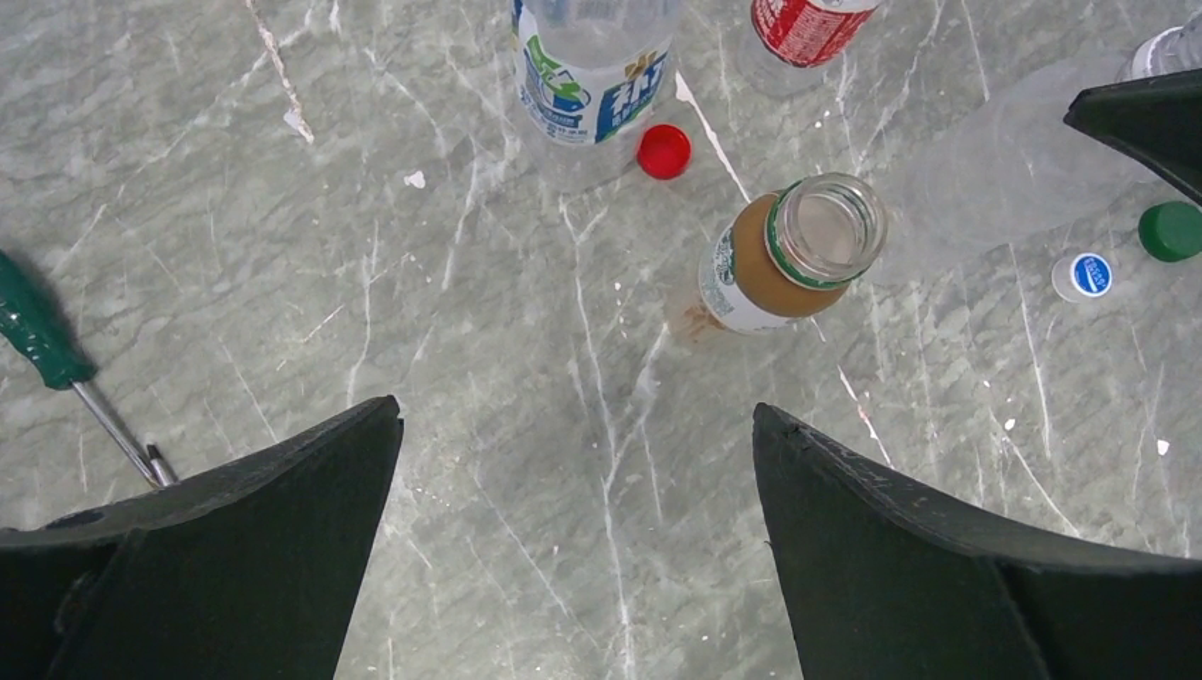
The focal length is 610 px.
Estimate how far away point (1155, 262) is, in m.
0.411
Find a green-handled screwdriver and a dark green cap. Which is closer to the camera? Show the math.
Green-handled screwdriver: pixel (31, 319), depth ≈ 31.5 cm
Dark green cap: pixel (1170, 223), depth ≈ 40.5 cm
Compare the depths: 31.5 < 40.5
Closer: green-handled screwdriver
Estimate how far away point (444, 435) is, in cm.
34.7
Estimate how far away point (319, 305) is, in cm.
34.9
